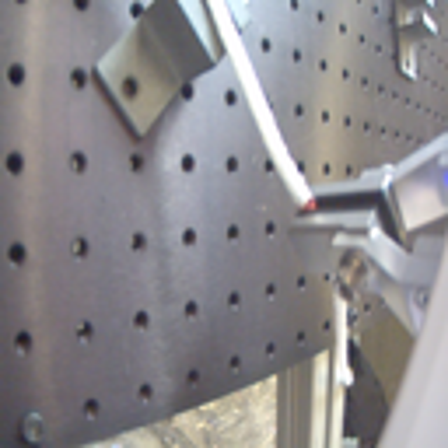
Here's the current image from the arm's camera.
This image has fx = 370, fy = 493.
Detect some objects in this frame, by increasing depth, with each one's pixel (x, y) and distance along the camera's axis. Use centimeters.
metal bolt: [33, 425], 11.8 cm
metal angle bracket: [173, 43], 14.1 cm
perforated metal panel: [152, 278], 15.1 cm
metal angle bracket: [414, 22], 26.5 cm

